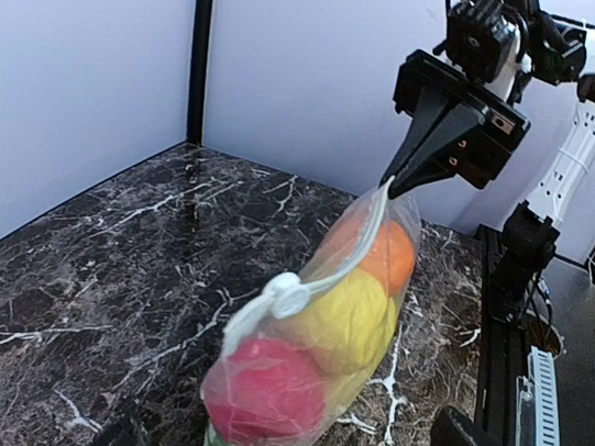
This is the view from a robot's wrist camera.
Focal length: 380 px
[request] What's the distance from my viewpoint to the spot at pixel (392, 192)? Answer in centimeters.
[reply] Estimated at 23.1 centimeters.
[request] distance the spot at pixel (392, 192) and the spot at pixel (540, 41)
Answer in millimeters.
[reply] They're about 217 millimeters apart.
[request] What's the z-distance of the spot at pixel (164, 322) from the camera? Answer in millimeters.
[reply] 415 millimeters or so.
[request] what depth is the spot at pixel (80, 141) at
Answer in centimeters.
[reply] The depth is 61.2 centimeters.
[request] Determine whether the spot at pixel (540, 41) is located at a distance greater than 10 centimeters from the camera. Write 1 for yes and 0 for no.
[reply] 1
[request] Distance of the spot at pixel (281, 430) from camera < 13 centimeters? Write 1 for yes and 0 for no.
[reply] 0
